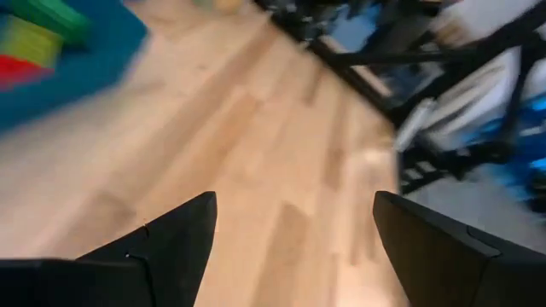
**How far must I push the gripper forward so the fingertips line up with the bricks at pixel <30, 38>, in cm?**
18.4 cm

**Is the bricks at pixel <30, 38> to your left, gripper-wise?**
yes

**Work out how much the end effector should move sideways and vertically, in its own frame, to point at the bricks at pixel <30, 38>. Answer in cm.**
24.2 cm to the left; 7.1 cm up

